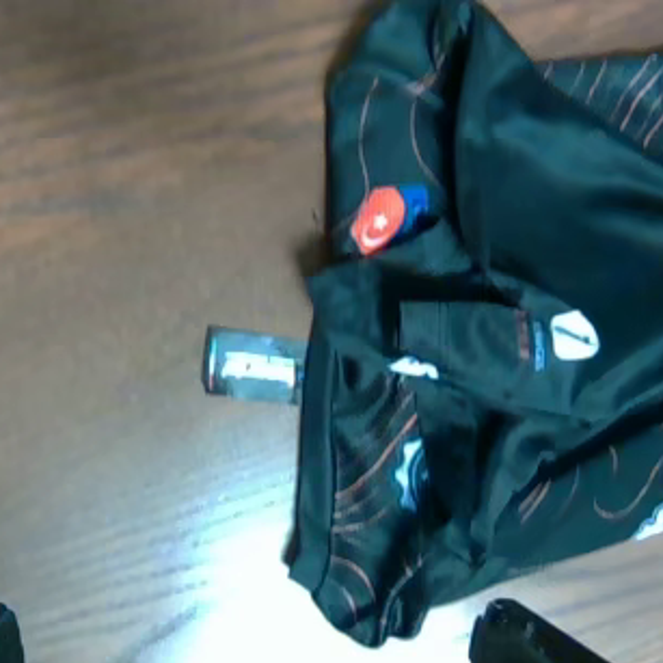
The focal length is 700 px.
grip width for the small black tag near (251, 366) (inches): 1
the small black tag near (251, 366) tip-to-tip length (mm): 46
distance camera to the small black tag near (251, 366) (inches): 13
